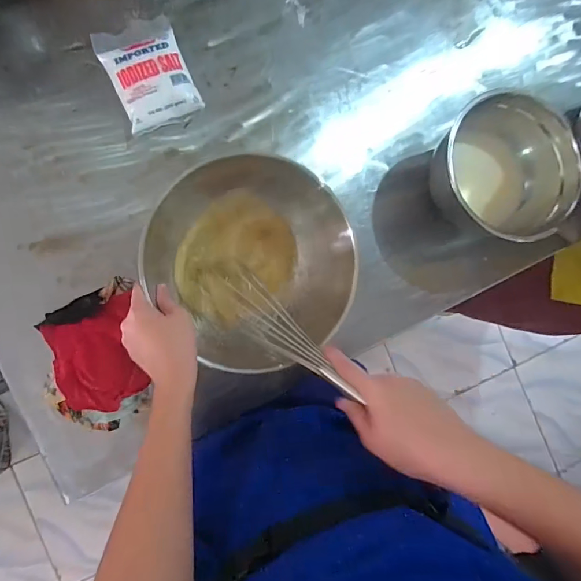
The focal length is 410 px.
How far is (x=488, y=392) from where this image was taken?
146.9 cm

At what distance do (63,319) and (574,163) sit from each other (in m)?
0.681

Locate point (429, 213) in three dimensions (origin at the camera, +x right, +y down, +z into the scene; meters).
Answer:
(0.212, -0.122, 0.654)

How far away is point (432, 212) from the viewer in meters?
0.651

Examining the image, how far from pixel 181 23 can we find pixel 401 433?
55.4cm

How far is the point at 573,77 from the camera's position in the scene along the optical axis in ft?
2.125

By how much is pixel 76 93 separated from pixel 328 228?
1.234 feet

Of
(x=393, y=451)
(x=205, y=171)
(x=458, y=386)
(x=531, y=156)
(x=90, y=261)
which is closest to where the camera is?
(x=393, y=451)

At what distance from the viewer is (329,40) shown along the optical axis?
0.582 meters

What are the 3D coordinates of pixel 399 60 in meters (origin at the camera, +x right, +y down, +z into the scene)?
(0.160, -0.344, 0.613)

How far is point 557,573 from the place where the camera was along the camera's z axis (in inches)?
10.78

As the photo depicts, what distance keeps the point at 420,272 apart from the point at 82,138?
548 mm

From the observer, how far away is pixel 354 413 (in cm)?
37.2

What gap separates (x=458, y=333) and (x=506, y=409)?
326 mm

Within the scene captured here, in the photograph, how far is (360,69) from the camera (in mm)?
594

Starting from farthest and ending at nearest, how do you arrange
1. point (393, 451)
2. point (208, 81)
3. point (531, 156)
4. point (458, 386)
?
point (458, 386) → point (531, 156) → point (208, 81) → point (393, 451)

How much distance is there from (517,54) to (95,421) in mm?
812

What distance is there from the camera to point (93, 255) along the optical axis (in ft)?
1.560

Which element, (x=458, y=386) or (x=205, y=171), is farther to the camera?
(x=458, y=386)

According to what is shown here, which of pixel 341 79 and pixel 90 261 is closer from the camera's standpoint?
pixel 90 261

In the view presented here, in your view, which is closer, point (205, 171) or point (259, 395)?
point (205, 171)

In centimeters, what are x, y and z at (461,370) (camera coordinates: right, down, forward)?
(55.3, 26.0, 142.6)

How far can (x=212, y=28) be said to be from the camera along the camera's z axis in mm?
530
